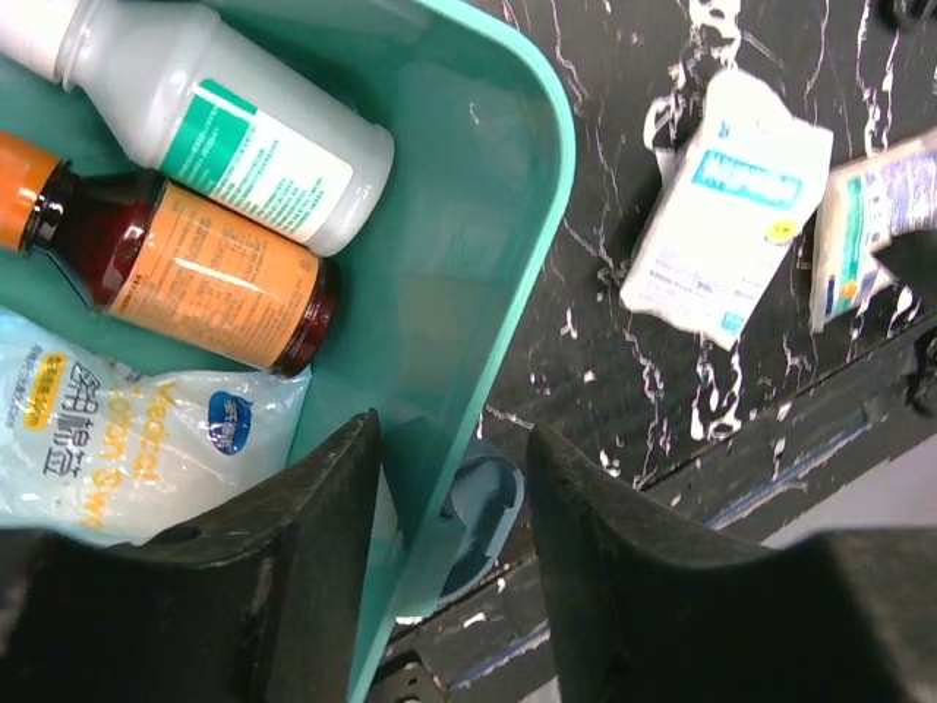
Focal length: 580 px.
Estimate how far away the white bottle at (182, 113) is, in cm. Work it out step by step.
True size ≈ 4.2 cm
Opposite edges: (145, 166), (238, 34)
Size in pixels = sqrt((238 - 145)^2 + (166 - 34)^2) = 161 px
Depth = focal length * true size / size in pixels = 580 * 4.2 / 161 = 15.1 cm
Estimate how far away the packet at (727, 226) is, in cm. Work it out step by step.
True size ≈ 11.0 cm
Opposite edges: (683, 328), (782, 101)
Size in pixels = sqrt((782 - 683)^2 + (328 - 101)^2) = 248 px
Depth = focal length * true size / size in pixels = 580 * 11.0 / 248 = 25.7 cm
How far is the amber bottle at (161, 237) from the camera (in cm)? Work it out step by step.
True size ≈ 4.0 cm
Opposite edges: (132, 321), (179, 187)
Size in pixels = sqrt((179 - 132)^2 + (321 - 187)^2) = 142 px
Depth = focal length * true size / size in pixels = 580 * 4.0 / 142 = 16.3 cm
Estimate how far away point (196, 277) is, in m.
0.159
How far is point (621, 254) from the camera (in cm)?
27.3
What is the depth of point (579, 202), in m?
0.252
